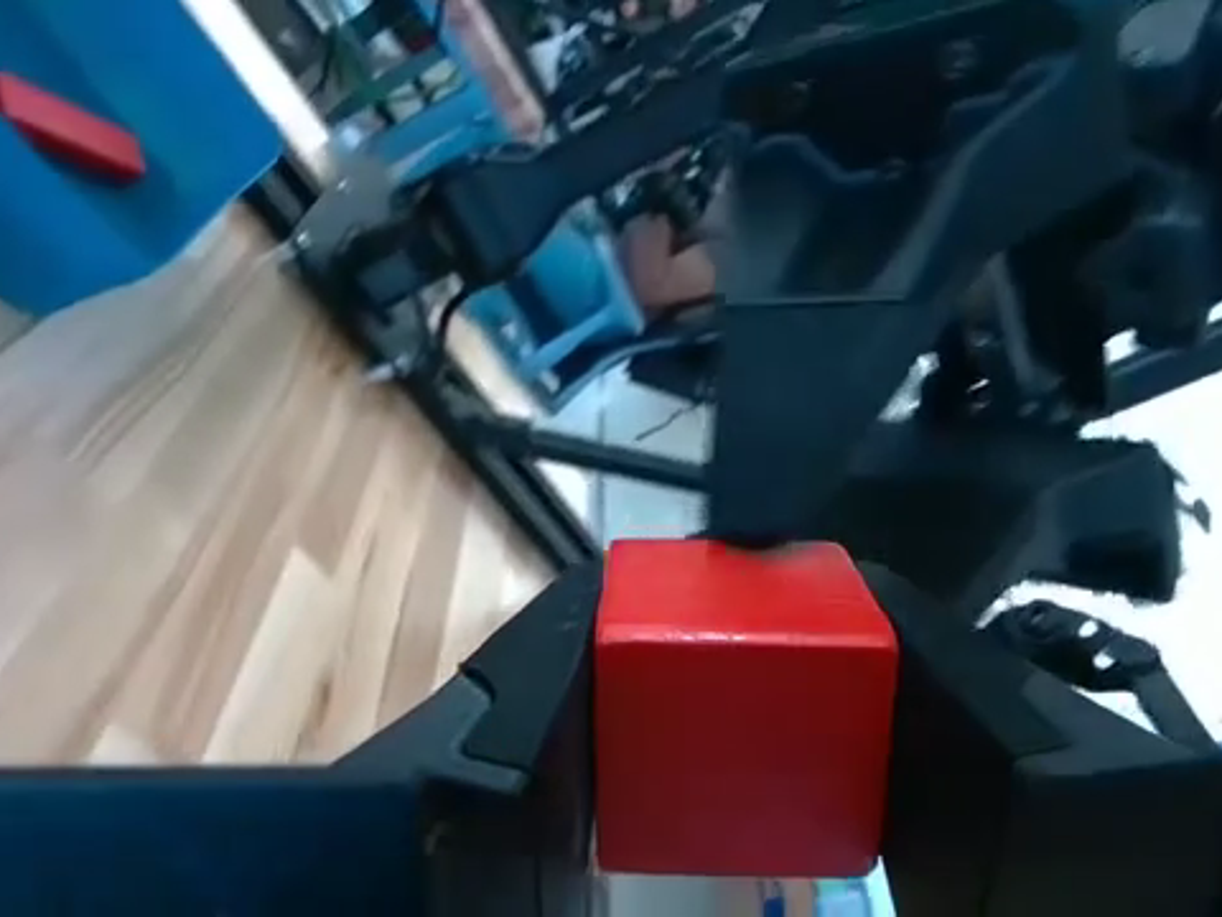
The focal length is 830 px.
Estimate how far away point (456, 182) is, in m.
0.54
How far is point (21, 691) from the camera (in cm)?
29.3
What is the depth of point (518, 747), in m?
0.06
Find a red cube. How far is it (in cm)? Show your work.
Pixel: (742, 638)
Endpoints: (595, 704), (893, 714)
Size in pixels = sqrt((893 - 595)^2 + (714 - 704)^2) = 298 px
Physical size ≈ 3.0 cm
Distance from the camera = focal length * physical size / size in pixels = 830 * 3.0 / 298 = 8.4 cm
